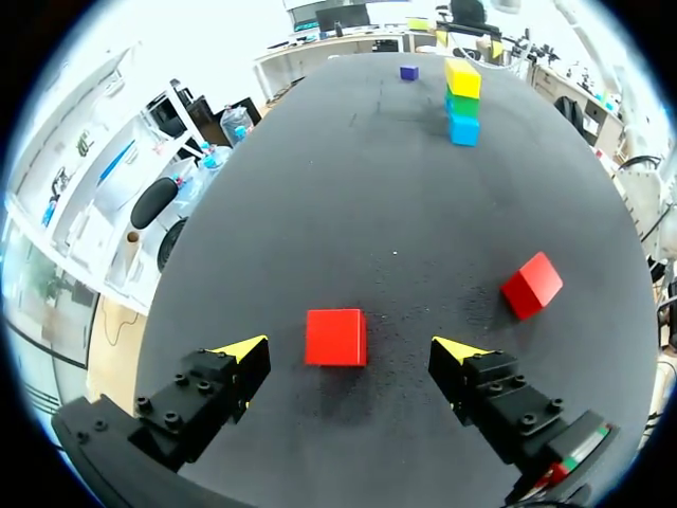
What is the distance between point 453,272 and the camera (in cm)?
14.9

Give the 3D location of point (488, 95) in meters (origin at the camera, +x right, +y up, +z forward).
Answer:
(0.281, 0.328, 0.290)

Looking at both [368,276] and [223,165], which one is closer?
[368,276]

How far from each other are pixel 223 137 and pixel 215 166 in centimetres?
85.8

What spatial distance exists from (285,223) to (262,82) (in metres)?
3.125

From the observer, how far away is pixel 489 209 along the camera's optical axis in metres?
0.169

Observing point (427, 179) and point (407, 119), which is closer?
point (427, 179)

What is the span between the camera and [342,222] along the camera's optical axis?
18.5cm

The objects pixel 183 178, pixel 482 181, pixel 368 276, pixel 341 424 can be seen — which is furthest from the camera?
pixel 183 178

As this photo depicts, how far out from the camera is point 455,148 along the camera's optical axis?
214 mm

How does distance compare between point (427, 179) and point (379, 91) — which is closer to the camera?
point (427, 179)

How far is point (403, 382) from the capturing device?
0.393ft

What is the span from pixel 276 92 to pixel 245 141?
3.112 metres

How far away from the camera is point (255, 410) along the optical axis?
0.397ft

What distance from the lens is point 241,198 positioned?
22.6 centimetres

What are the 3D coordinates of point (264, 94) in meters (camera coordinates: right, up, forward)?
(-1.118, 2.199, 2.232)

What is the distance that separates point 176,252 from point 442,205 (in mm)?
292

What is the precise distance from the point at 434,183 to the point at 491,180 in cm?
6.6

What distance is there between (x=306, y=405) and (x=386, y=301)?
9.0 cm

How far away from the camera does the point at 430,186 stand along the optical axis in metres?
0.190

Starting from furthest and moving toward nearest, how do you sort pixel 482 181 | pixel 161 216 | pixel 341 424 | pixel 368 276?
pixel 161 216
pixel 482 181
pixel 368 276
pixel 341 424

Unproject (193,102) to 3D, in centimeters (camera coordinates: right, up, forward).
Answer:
(-124.5, 125.6, 111.4)

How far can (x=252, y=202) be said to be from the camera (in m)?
0.219
